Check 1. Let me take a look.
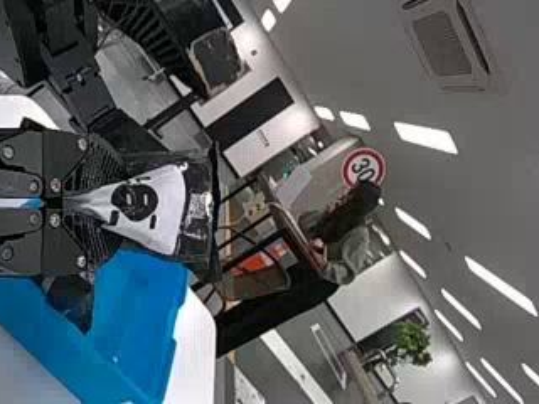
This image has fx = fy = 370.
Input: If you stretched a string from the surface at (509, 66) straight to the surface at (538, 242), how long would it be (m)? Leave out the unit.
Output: 1.94
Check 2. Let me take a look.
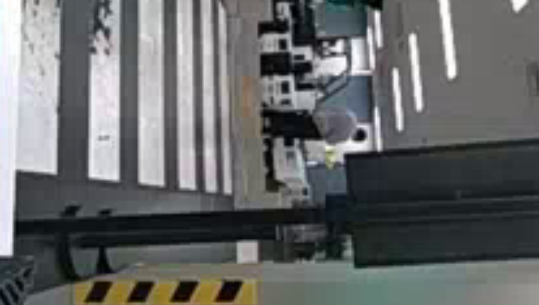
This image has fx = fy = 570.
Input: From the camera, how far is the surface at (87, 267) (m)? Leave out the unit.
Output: 2.53
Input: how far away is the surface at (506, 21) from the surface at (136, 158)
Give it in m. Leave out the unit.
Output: 3.32
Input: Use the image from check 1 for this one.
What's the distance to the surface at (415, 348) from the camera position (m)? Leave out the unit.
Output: 7.87
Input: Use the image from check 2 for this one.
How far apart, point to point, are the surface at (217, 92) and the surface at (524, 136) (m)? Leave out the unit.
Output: 2.97
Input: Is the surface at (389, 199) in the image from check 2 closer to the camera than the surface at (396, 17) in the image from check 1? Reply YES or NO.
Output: YES
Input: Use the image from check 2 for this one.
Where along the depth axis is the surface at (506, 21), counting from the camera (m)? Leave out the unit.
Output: 4.76
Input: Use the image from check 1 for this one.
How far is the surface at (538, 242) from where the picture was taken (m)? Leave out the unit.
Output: 3.67
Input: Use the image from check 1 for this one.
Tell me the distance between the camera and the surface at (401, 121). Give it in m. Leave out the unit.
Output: 4.70
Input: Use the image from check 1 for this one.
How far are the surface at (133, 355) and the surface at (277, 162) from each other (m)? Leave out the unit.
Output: 7.09
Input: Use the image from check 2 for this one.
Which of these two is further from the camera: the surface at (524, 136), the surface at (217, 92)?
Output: surface at (217, 92)
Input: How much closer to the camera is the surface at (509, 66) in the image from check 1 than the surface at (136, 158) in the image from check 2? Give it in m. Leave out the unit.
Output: 0.74
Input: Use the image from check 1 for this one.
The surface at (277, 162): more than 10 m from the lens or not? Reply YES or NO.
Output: NO
